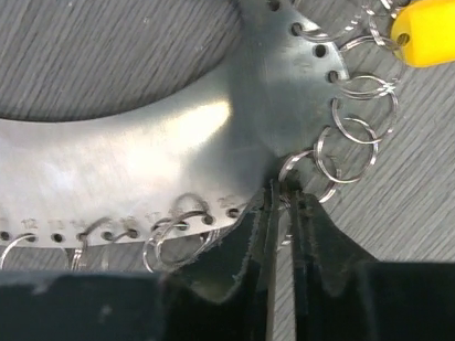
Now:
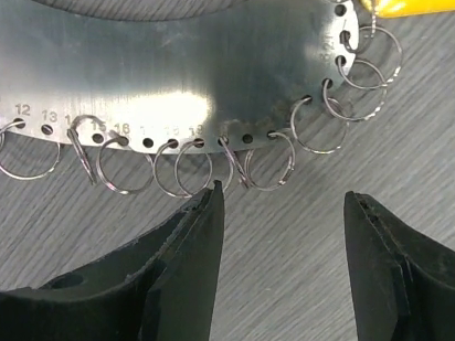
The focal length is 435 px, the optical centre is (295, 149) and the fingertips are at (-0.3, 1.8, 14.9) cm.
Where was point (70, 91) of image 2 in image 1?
[69, 197]
